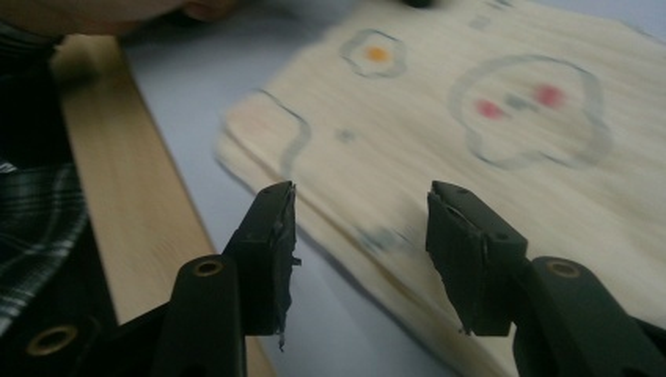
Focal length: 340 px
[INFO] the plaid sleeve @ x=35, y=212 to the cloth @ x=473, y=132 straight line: 29.6 centimeters
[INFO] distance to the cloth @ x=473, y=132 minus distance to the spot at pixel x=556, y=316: 8.8 centimeters
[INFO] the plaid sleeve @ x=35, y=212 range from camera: 24.6 centimeters
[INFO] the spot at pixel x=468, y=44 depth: 16.6 centimeters
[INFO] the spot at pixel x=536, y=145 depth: 13.6 centimeters
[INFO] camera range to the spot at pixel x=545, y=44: 16.0 centimeters
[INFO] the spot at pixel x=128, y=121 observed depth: 17.2 centimeters
